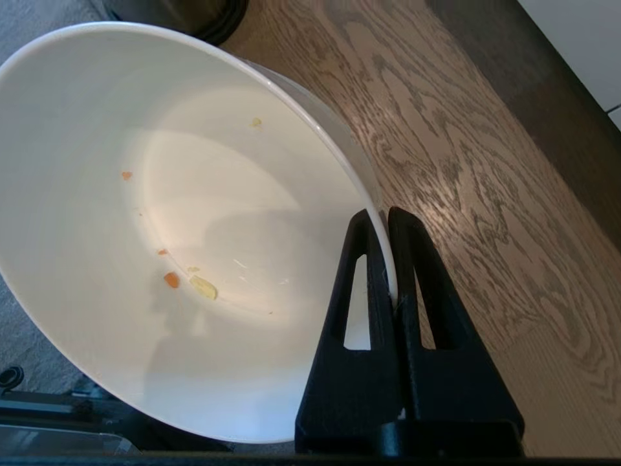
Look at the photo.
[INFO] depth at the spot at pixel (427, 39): 62.5 centimetres
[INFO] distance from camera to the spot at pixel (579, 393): 58.5 centimetres
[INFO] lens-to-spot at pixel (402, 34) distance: 63.1 centimetres
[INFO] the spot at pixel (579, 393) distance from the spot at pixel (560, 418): 4.8 centimetres
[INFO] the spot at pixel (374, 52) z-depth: 63.5 centimetres
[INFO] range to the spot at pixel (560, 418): 58.7 centimetres
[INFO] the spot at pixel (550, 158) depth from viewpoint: 59.4 centimetres
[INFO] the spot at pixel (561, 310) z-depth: 58.7 centimetres
